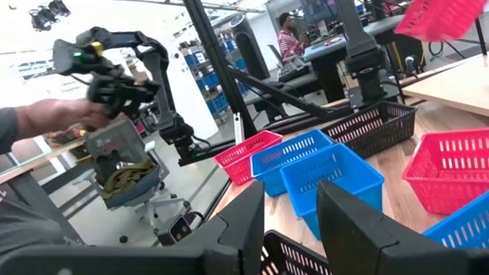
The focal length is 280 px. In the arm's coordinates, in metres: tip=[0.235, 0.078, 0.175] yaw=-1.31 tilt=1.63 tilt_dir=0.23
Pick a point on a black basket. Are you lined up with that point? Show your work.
Black basket: at (287, 267)
Where the gripper would land, going straight down: below the picture
Offset right in the picture ≈ -0.058 m
Offset up in the picture ≈ 0.173 m
Picture right, in the arm's axes = (cos(yaw), sin(yaw)) = (cos(-1.31), sin(-1.31)) = (0.258, -0.966)
Picture up, in the arm's axes = (-sin(yaw), cos(yaw)) = (0.966, 0.258)
Move = offset right × picture right + offset up × picture up = -0.058 × (0.258, -0.966) + 0.173 × (0.966, 0.258) = (0.152, 0.101) m
New position = tip + move = (0.235, 0.078) + (0.152, 0.101) = (0.387, 0.179) m
Distance to move = √(0.152² + 0.101²) = 0.182 m
Lined up (within 0.02 m)? 0.182 ≥ 0.02, so no
